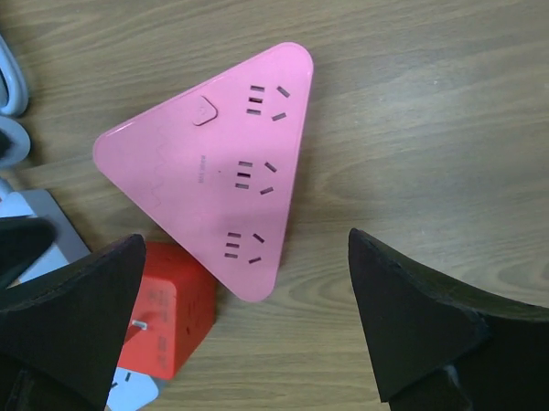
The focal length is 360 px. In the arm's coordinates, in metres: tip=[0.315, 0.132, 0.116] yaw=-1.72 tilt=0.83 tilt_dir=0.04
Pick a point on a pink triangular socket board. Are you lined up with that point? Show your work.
Pink triangular socket board: at (206, 160)
Spot straight below the gripper: (270, 220)
Gap right in the image ≈ -0.034 m
Gap up in the image ≈ 0.035 m
Image right, in the arm's axes = (cos(yaw), sin(yaw)) = (cos(-1.72), sin(-1.72)) = (-0.149, -0.989)
Image up, in the arm's axes = (-sin(yaw), cos(yaw)) = (0.989, -0.149)
Move = gap right × image right + gap up × image up = -0.034 × (-0.149, -0.989) + 0.035 × (0.989, -0.149) = (0.040, 0.028) m
New position = tip + move = (0.315, 0.132) + (0.040, 0.028) = (0.355, 0.160) m
Length of the move = √(0.040² + 0.028²) = 0.049 m
Lined up (within 0.02 m)? 0.049 ≥ 0.02, so no
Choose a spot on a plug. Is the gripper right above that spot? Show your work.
Plug: at (27, 203)
Spot straight below the gripper: (270, 220)
Gap right in the image ≈ -0.166 m
Gap up in the image ≈ 0.009 m
Image right, in the arm's axes = (cos(yaw), sin(yaw)) = (cos(-1.72), sin(-1.72)) = (-0.149, -0.989)
Image up, in the arm's axes = (-sin(yaw), cos(yaw)) = (0.989, -0.149)
Move = gap right × image right + gap up × image up = -0.166 × (-0.149, -0.989) + 0.009 × (0.989, -0.149) = (0.034, 0.163) m
New position = tip + move = (0.315, 0.132) + (0.034, 0.163) = (0.349, 0.295) m
Length of the move = √(0.034² + 0.163²) = 0.167 m
Lined up (within 0.02 m)? 0.167 ≥ 0.02, so no
